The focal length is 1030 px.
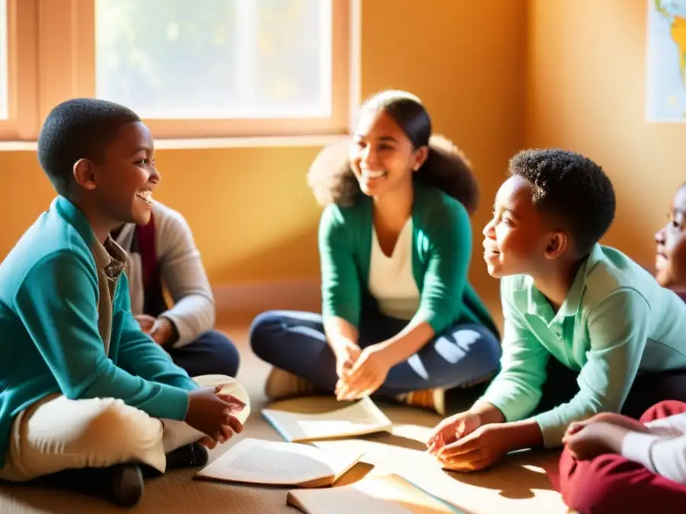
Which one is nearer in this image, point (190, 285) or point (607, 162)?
point (190, 285)

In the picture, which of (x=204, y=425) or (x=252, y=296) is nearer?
(x=204, y=425)

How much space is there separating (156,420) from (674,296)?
39.9 inches

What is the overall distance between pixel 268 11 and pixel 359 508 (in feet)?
7.51

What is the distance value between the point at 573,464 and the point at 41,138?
1.08 m

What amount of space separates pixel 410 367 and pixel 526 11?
6.27ft

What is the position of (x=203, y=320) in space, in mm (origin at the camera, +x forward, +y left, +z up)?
(2431, 328, -150)

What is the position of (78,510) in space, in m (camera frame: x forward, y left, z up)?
(1.74, 0.44, -0.42)

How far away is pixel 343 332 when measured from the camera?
2377mm

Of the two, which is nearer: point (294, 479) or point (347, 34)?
point (294, 479)

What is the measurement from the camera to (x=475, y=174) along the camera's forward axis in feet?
12.6

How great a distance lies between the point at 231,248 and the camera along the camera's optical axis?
346 centimetres

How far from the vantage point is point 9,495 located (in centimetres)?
181

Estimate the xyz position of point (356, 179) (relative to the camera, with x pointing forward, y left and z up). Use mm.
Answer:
(2490, -33, 187)

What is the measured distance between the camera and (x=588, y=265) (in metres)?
1.87

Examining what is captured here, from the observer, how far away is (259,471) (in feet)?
6.20

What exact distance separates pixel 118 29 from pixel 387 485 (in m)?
2.11

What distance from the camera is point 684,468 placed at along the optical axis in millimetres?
1428

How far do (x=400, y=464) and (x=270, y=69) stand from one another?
1.97m

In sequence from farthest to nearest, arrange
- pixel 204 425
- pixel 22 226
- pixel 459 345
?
pixel 22 226 → pixel 459 345 → pixel 204 425

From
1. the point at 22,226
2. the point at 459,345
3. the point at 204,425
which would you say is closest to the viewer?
the point at 204,425

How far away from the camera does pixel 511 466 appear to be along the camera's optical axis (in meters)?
1.96

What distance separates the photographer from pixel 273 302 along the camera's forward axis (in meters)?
3.55
